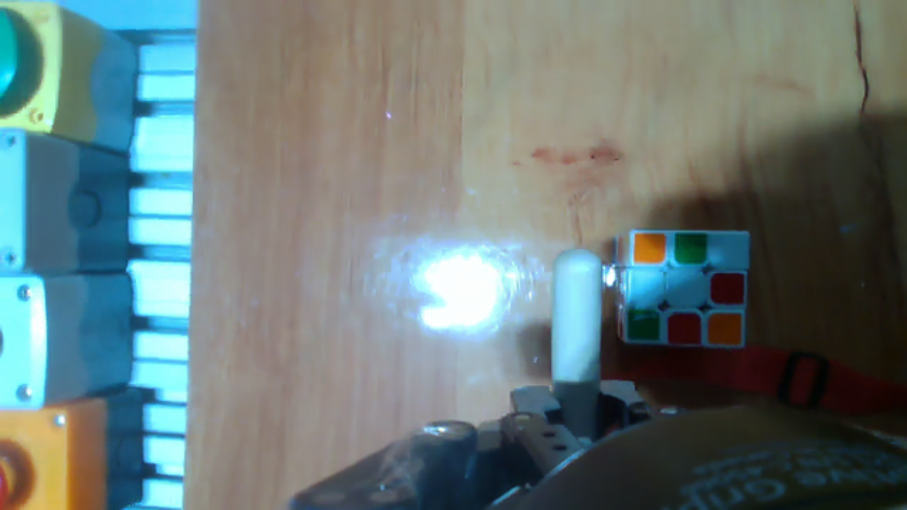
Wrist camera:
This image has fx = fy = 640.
I'm curious how wide the small multicoloured cube located at [682, 267] is. 57 millimetres
What's the depth to the small multicoloured cube located at [682, 267]? 303 millimetres
